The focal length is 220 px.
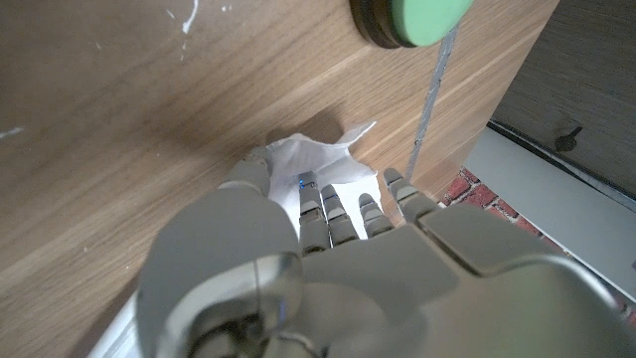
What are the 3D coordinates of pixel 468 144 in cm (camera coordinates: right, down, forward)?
(21.9, -5.2, 31.2)

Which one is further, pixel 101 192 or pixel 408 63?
pixel 408 63

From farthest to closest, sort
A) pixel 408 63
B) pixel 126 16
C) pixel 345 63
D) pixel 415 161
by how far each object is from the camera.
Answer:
pixel 415 161, pixel 408 63, pixel 345 63, pixel 126 16

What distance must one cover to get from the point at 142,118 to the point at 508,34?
288 mm

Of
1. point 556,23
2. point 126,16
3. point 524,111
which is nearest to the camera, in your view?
point 126,16

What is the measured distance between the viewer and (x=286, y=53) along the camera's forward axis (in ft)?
0.34

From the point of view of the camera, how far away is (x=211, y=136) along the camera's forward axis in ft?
0.35

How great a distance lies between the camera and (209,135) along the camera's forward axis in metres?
0.10

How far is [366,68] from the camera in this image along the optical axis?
13.3 centimetres

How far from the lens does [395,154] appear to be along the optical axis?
0.698 ft

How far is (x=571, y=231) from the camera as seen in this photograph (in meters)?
1.22

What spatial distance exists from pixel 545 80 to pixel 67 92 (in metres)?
1.86

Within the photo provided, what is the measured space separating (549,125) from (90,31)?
196.7cm

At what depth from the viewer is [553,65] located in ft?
3.83

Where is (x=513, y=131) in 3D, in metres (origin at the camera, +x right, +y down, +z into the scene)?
(1.374, -0.334, 1.521)

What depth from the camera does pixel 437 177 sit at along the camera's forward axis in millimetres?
322

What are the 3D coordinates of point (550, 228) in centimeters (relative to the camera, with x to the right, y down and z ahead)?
(133.4, 22.5, 124.8)

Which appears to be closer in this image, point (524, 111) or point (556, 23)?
point (556, 23)

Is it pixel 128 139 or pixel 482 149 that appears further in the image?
pixel 482 149

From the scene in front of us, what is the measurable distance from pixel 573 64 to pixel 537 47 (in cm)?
17.7

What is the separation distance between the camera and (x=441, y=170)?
0.32m

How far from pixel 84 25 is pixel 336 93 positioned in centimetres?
10.5

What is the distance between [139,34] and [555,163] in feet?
6.82
